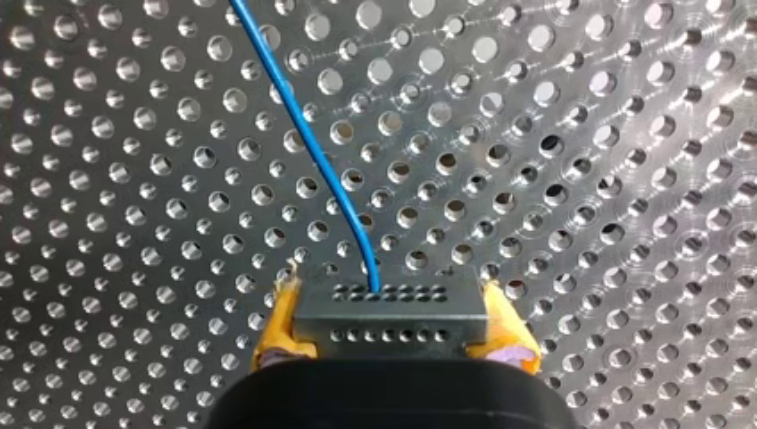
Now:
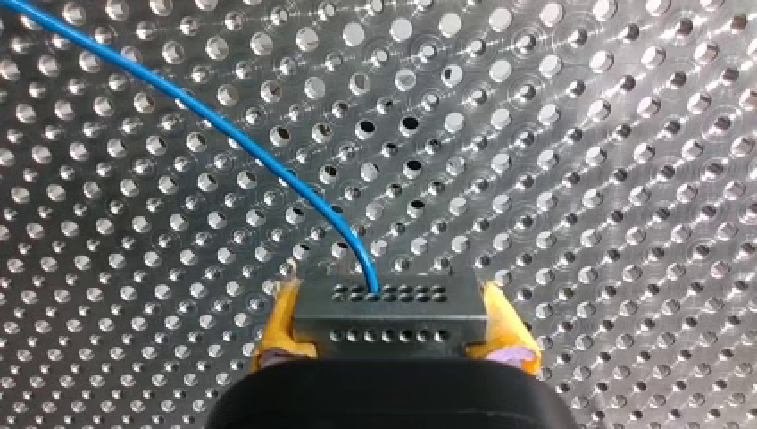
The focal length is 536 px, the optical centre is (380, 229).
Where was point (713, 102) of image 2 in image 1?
out of view
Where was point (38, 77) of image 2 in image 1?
[374, 138]
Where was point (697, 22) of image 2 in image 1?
out of view
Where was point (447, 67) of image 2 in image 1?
out of view
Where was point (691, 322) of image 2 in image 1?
out of view
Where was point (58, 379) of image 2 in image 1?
out of view
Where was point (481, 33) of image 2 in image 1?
out of view
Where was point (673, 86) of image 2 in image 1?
out of view
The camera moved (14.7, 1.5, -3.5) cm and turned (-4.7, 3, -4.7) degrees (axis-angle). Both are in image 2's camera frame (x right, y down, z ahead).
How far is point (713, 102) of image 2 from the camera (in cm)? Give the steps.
Match in image 1: out of view, so can't triangulate
Estimated depth ≈ 22.3 cm
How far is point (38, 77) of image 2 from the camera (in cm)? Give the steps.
Match in image 1: (374, 138)
Lens distortion: small
Without the rotation = (374, 138) rotated by (4.7, -3, 4.7) degrees = (355, 91)
Parallax in x = 355 - 38 = 317 px
Pixels from centre = 355 - 380 = -25 px
Depth = (focal length * move right - pixels from centre * move ahead) / parallax = (536 * 14.7 - (-25) * (-3.5)) / 317 = (7879.2 - 87.5) / 317 = 7791.7 / 317 = 24.6 cm
